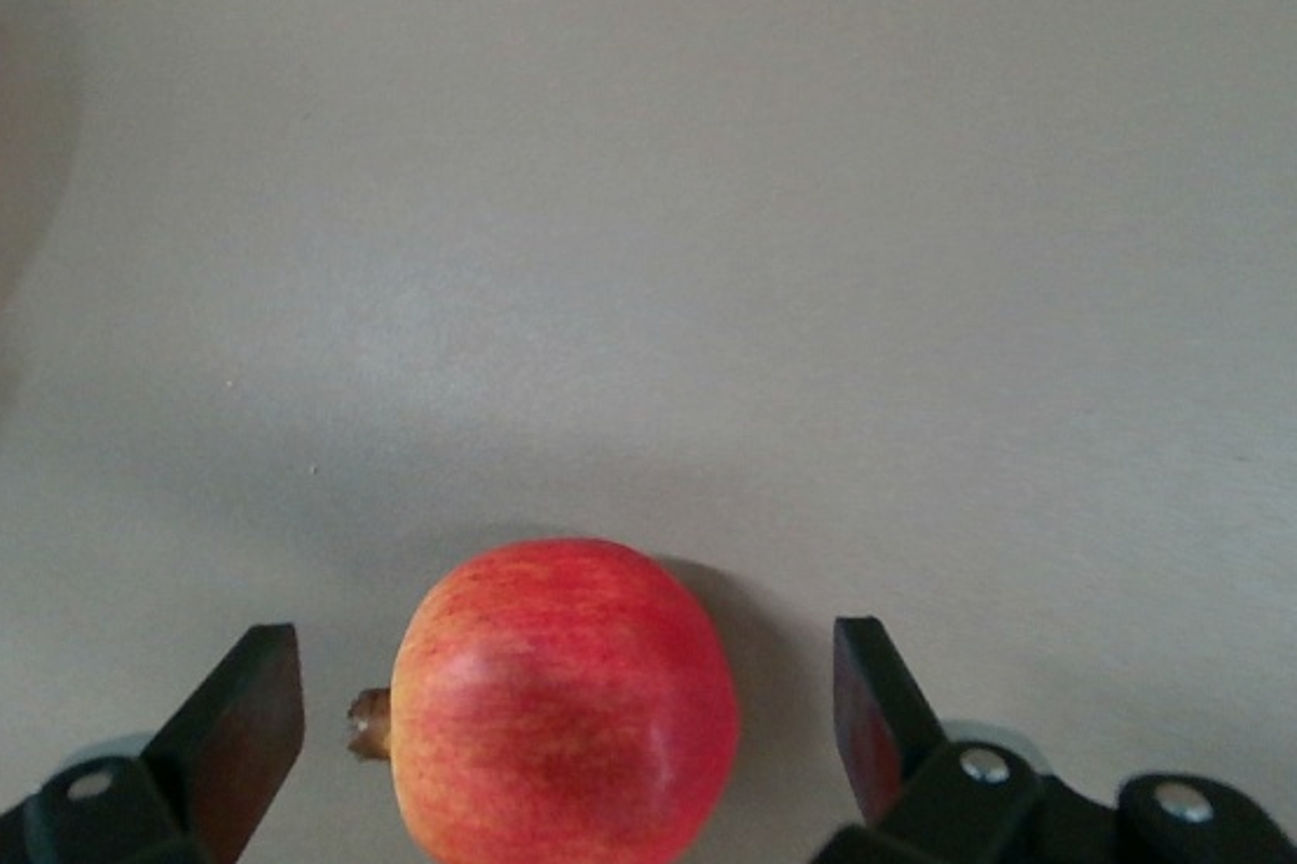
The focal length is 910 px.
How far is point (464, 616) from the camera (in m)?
0.190
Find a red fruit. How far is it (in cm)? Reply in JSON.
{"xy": [553, 727], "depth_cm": 17.6}
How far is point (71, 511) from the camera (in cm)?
29.5
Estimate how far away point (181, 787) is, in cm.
11.2
